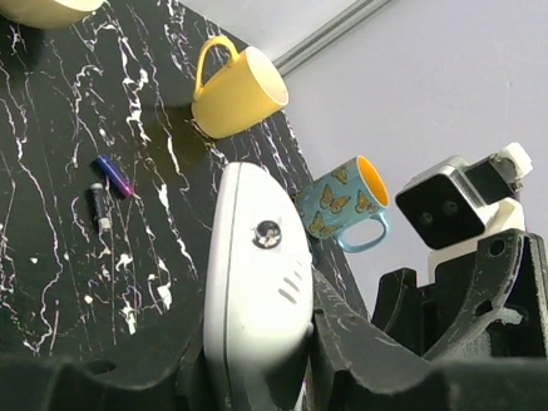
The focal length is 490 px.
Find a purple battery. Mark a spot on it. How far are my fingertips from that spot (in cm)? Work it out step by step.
Where the fingertips would meet: at (265, 281), depth: about 14.9 cm
Purple battery: at (109, 168), depth: about 43.6 cm
Ahead = object depth - fingertip depth = 43.6 - 14.9 = 28.7 cm
Right of the fingertips: about -14.2 cm
Down from the fingertips: about -6.3 cm
Total distance = sqrt(ahead^2 + right^2 + down^2) = sqrt(28.7^2 + (-14.2)^2 + (-6.3)^2) = 32.6 cm
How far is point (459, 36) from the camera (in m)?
0.795
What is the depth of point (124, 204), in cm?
44.3
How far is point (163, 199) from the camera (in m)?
0.490
